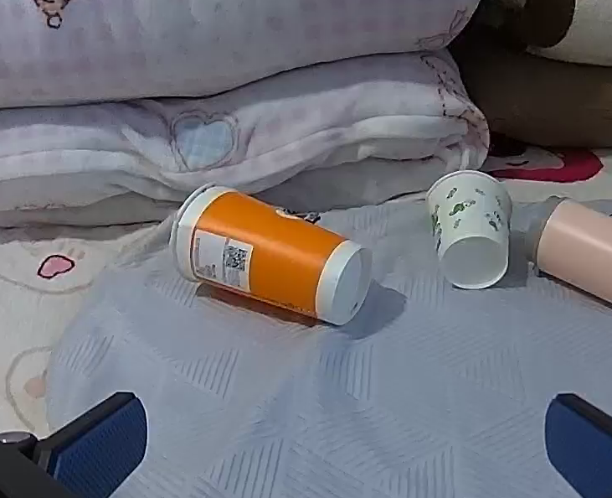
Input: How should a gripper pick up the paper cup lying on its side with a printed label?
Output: Grip it gently around the middle so that its thin wall isn't crushed.
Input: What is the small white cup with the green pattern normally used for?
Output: Holding drinks
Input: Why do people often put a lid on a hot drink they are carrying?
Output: A lid helps prevent spills and keeps the drink warm for longer.
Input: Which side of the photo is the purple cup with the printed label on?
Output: The labelled cup is orange, on the left.
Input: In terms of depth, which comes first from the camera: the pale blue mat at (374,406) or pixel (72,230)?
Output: pale blue mat at (374,406)
